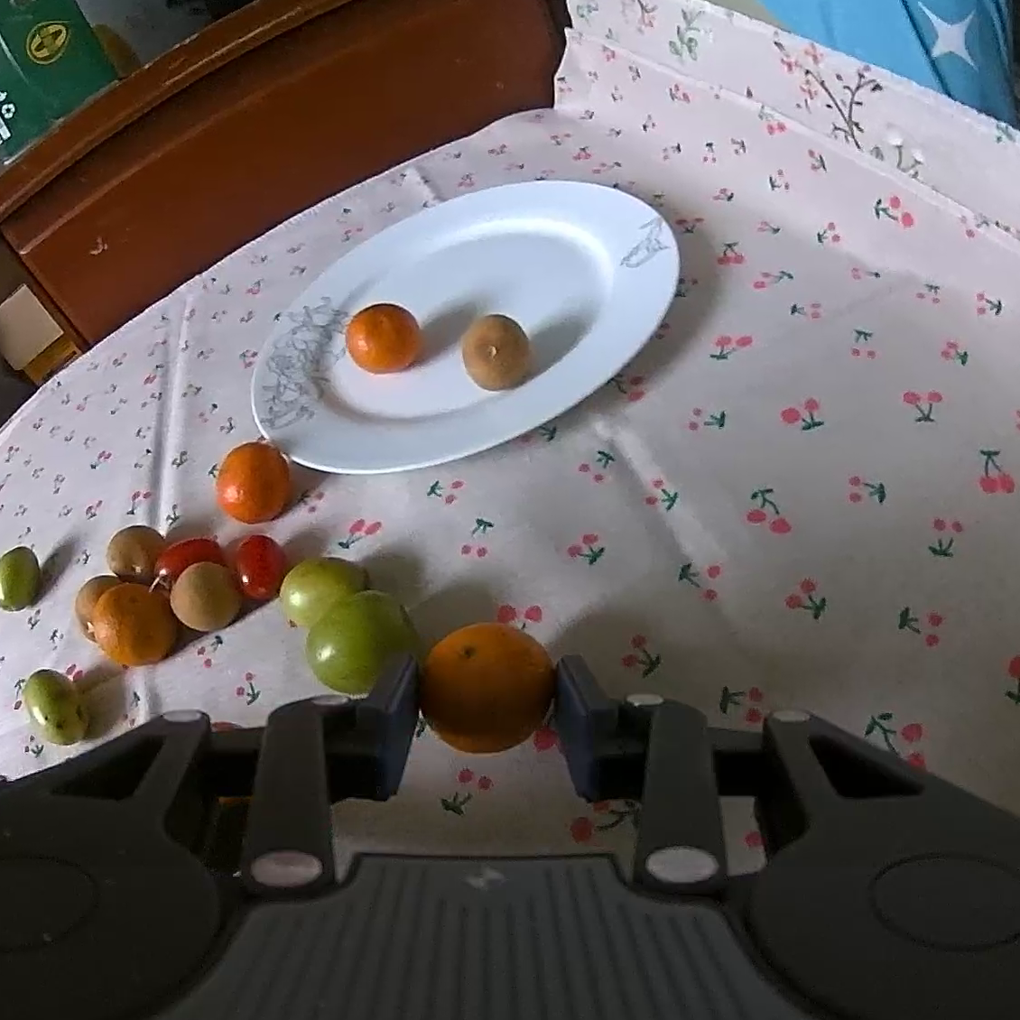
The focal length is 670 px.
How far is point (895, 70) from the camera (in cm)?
17.0
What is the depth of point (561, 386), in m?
0.236
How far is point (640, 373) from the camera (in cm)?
24.0
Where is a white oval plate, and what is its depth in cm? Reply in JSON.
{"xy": [583, 268], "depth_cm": 28.6}
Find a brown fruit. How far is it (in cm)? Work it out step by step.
Pixel: (495, 351)
Edge pixels: (487, 315), (506, 390)
Size in the image = √((506 − 487)² + (390 − 315)²) = 77 px
True size ≈ 2.9 cm
Depth = focal length × true size / size in the image = 670 × 2.9 / 77 = 25.2 cm
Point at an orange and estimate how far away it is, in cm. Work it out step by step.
Pixel: (486, 685)
Edge pixels: (487, 623), (487, 754)
Size in the image = 754 − 623 = 131 px
True size ≈ 2.7 cm
Depth = focal length × true size / size in the image = 670 × 2.7 / 131 = 13.8 cm
